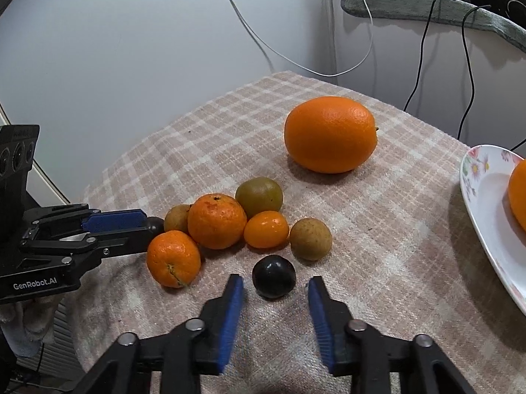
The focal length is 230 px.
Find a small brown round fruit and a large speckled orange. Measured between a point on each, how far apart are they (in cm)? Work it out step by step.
Small brown round fruit: at (309, 238), depth: about 13.1 cm
Large speckled orange: at (217, 219), depth: about 13.3 cm
Gap across the image: about 5.5 cm
Depth gap = 13.3 - 13.1 = 0.2 cm
Distance = sqrt(gap across the image^2 + depth gap^2) = sqrt(5.5^2 + 0.2^2) = 5.5 cm
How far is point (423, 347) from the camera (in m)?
0.058
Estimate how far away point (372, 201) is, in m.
0.161
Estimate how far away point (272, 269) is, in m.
0.118
